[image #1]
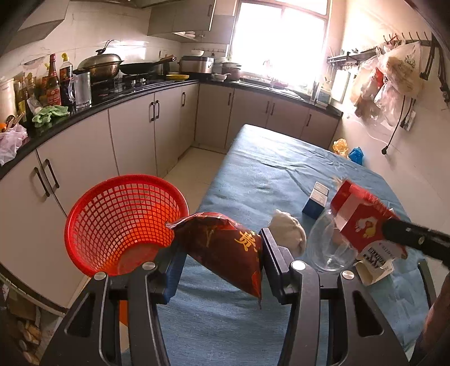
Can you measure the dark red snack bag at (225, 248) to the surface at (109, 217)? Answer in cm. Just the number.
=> 31.2
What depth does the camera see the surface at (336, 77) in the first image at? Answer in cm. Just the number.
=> 134.8
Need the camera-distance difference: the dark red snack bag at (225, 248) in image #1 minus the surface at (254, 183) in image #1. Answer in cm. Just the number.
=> -25.2
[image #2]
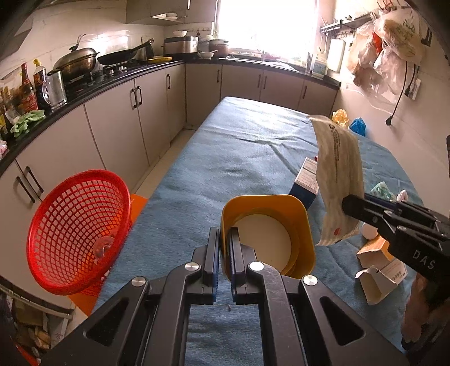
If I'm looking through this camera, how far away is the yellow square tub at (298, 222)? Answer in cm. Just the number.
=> 12.3
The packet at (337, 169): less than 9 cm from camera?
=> no
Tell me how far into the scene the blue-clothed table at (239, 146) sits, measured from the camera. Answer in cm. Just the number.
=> 31.0
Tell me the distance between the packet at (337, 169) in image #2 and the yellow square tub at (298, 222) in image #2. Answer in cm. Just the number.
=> 6.2
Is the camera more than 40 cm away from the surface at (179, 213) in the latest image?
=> no
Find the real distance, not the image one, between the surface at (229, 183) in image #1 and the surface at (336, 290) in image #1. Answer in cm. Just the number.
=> 27.8
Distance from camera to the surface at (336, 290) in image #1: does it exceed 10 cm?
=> no
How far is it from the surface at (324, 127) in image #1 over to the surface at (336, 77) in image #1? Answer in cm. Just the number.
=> 72.2
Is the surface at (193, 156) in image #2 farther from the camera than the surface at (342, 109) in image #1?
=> no
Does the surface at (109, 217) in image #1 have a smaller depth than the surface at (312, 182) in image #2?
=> no
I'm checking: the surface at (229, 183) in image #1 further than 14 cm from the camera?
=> yes
